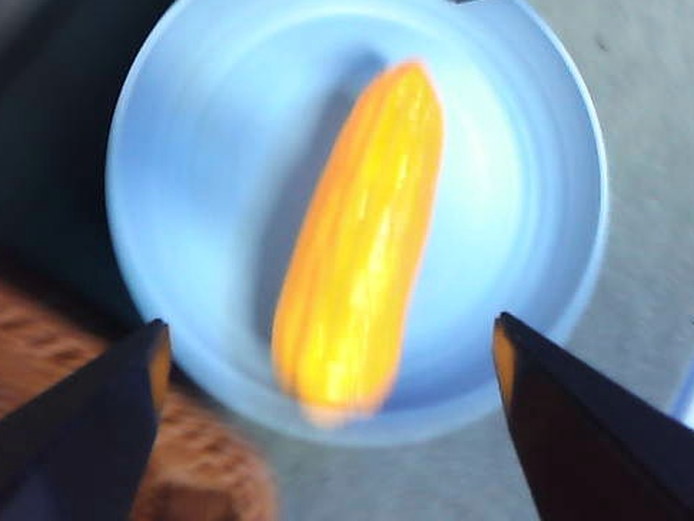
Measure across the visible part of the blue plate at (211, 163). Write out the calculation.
Physical size ≈ 20.1 cm
Edge pixels: (106, 187), (605, 187)
Size in pixels = 605 - 106 = 499 px
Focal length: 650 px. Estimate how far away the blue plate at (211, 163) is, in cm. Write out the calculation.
Distance = focal length × physical size / size in pixels = 650 × 20.1 / 499 = 26.2 cm
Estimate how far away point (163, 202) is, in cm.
26.8
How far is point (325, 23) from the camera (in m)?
0.303
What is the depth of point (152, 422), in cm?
11.2
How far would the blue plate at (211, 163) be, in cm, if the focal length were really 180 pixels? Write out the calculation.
Distance = focal length × physical size / size in pixels = 180 × 20.1 / 499 = 7.3 cm
